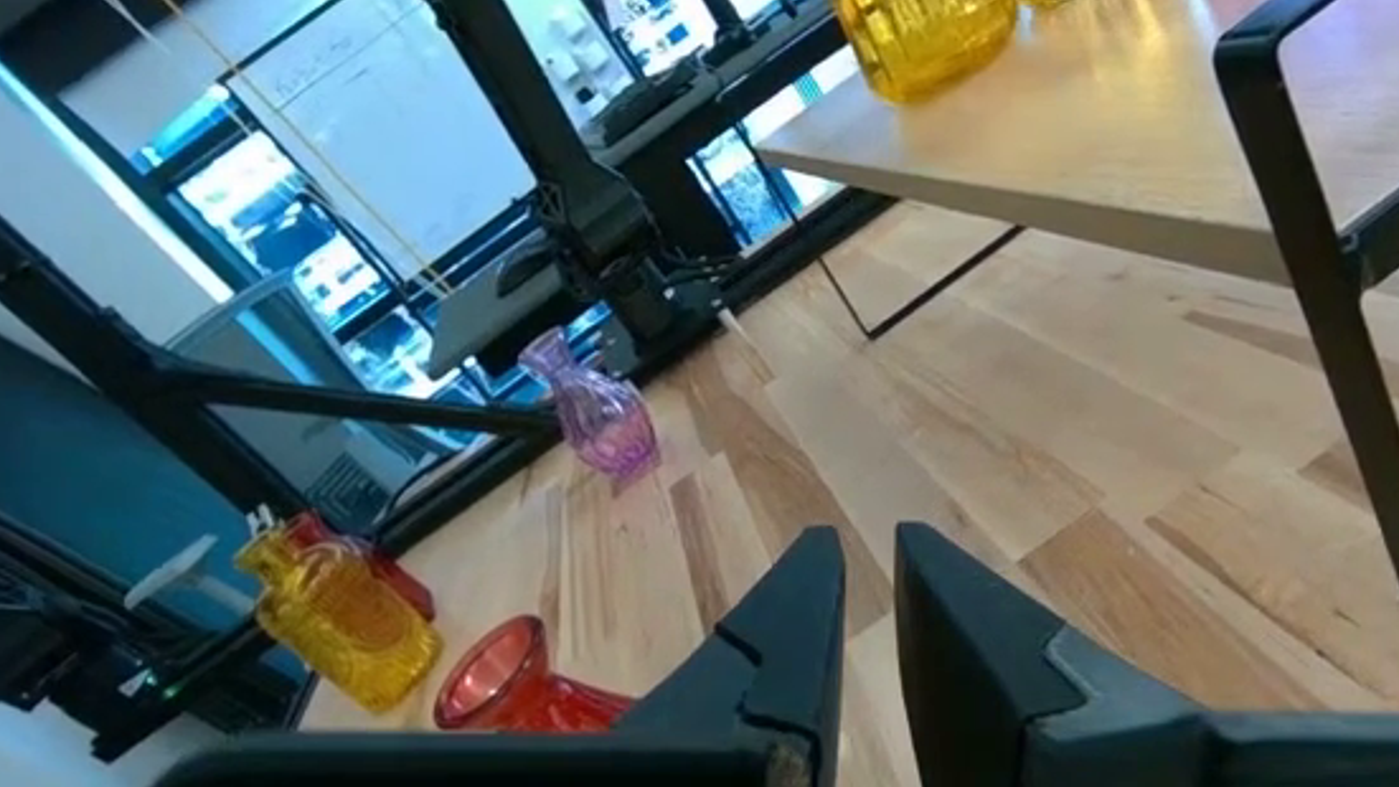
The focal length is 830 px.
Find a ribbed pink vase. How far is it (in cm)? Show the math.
Pixel: (600, 404)
Opposite edges: (552, 331), (636, 474)
Apparent size = sqrt((636 - 552)**2 + (474 - 331)**2) = 166 px
Physical size ~ 11.7 cm
Distance from the camera = focal length * physical size / apparent size = 830 * 11.7 / 166 = 58.5 cm
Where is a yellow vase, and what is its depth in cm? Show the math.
Pixel: (928, 8)
Opposite edges: (846, 30), (1011, 30)
Apparent size = 1011 - 846 = 165 px
Physical size ~ 6.8 cm
Distance from the camera = focal length * physical size / apparent size = 830 * 6.8 / 165 = 34.2 cm
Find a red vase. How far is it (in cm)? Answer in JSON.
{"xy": [503, 694], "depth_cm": 25.1}
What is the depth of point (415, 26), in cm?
304.1
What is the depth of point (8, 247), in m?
0.595
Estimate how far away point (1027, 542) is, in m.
0.324
